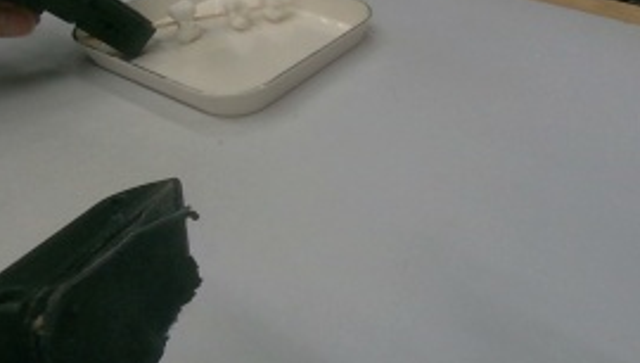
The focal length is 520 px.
[request] Would you say the tray @ column 276, row 84 sits under 15 cm away from the camera?
(1) No
(2) Yes
[reply] 1
[request] What's the depth to the point at column 264, row 245?
(1) 21.7 cm
(2) 47.1 cm
[reply] 1
[request] If I'm looking through this camera, how far away is the point at column 252, row 77?
(1) 31.7 cm
(2) 60.7 cm
[reply] 1
[request] What's the distance from my viewpoint to the point at column 302, row 20?
(1) 37.8 cm
(2) 18.4 cm
(3) 77.8 cm
[reply] 1
[request] What is the distance between the camera and the point at column 10, row 181?
(1) 13.4 cm
(2) 25.7 cm
(3) 7.0 cm
[reply] 2
